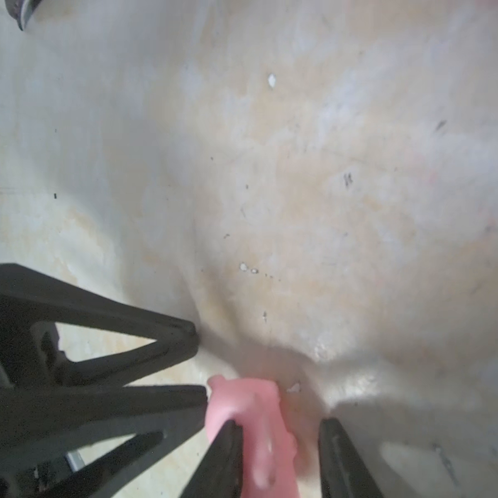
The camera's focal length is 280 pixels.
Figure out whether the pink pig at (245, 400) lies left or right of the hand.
Left!

